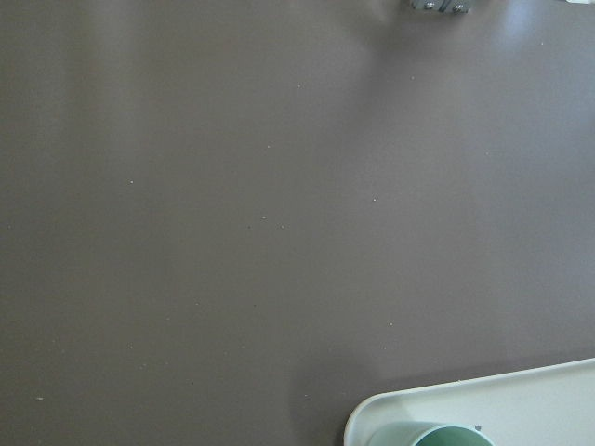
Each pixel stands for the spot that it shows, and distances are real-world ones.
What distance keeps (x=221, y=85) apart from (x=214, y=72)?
0.015 meters

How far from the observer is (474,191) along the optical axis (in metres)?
0.403

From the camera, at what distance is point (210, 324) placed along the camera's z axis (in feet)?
1.081

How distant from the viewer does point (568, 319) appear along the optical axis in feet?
1.267

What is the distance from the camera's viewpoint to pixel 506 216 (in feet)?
1.321

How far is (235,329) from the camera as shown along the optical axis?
332mm

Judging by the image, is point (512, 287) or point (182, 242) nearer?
point (182, 242)

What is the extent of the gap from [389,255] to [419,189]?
0.071m

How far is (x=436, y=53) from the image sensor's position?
438 mm

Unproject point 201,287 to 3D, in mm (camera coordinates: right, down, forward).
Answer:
(-75, 48, 336)

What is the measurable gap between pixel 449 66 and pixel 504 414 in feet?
1.073

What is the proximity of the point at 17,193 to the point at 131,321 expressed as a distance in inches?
5.21

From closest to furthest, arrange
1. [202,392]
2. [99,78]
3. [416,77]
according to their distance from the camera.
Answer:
[202,392] < [99,78] < [416,77]

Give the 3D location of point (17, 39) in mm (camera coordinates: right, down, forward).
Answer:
(-236, -157, 361)

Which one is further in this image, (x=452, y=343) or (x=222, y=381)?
(x=452, y=343)

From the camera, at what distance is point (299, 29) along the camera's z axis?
0.415 meters

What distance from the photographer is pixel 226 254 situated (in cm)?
34.6

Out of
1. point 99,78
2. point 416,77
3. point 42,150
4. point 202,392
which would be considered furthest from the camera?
point 416,77

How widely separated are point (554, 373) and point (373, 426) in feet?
0.554

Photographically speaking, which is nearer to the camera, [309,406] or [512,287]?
[309,406]

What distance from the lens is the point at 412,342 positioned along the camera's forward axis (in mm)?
355

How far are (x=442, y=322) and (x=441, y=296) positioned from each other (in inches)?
0.86

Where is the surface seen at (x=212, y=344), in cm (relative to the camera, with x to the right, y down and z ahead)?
(-6.4, 9.0, 32.6)
